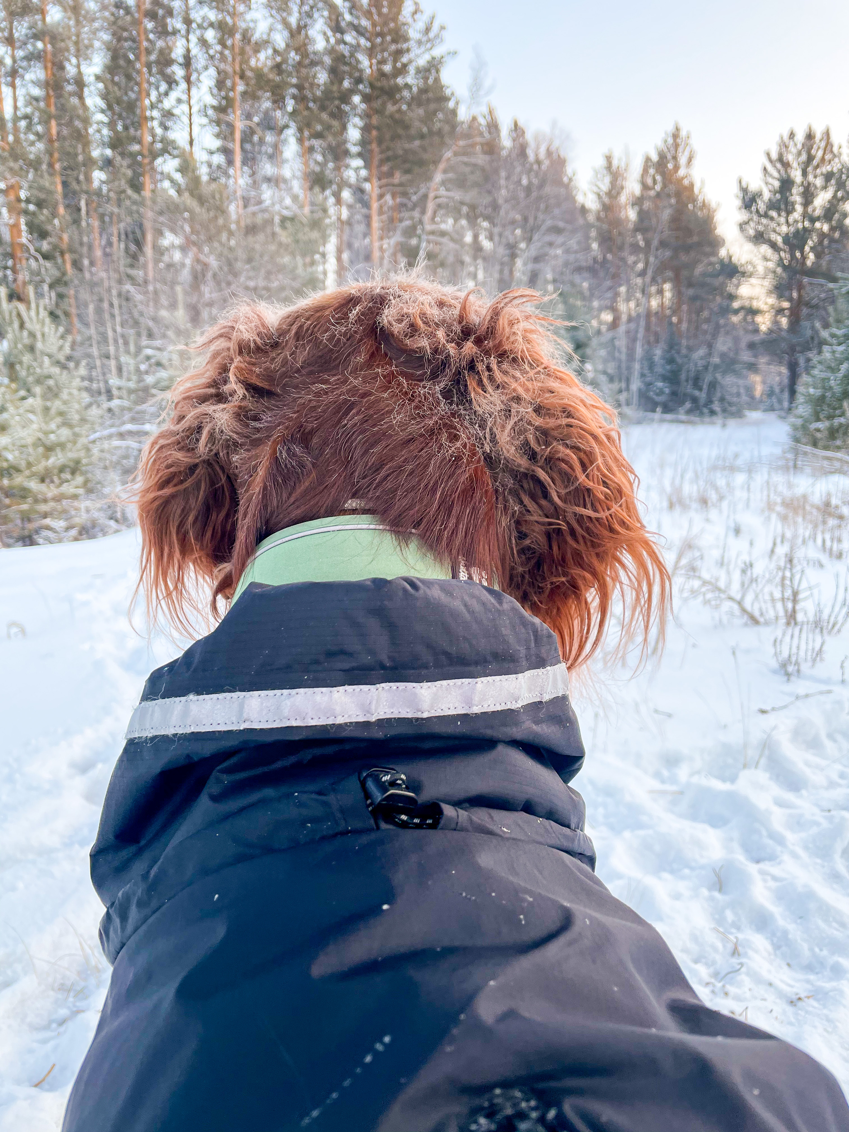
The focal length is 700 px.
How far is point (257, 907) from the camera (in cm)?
24.0
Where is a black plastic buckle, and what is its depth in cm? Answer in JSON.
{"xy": [396, 801], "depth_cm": 25.8}
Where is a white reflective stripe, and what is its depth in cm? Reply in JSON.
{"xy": [349, 704], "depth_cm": 27.1}
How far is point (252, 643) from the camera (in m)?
0.28
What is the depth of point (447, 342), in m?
0.39
